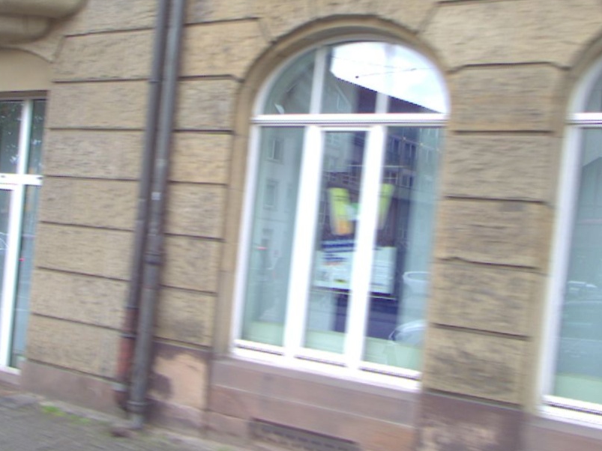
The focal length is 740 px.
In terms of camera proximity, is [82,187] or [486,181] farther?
[82,187]

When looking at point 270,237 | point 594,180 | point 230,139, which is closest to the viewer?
point 594,180

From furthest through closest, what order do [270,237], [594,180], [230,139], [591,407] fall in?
[270,237] → [230,139] → [594,180] → [591,407]

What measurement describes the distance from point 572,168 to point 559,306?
2.59ft

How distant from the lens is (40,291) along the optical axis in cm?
616

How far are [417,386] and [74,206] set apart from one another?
312 cm

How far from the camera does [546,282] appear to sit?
441cm

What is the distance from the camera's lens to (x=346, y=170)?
5.69m

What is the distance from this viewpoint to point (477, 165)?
4.57 m

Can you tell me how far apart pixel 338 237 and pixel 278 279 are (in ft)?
2.03

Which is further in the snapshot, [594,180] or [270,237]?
[270,237]

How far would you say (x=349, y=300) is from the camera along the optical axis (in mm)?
5590

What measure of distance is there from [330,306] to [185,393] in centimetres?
126

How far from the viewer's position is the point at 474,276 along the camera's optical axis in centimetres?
454

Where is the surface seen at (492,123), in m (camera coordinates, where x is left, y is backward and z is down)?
(-1.14, -4.58, -0.58)

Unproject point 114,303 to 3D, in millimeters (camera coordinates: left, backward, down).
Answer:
(1490, -5764, 595)

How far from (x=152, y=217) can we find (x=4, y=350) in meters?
2.24

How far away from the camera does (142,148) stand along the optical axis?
5761mm

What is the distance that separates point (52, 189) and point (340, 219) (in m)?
2.49

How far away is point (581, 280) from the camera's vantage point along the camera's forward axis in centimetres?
487

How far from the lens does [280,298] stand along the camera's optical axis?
584 cm

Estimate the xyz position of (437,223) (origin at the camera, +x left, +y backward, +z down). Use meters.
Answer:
(-0.86, -4.82, -0.01)
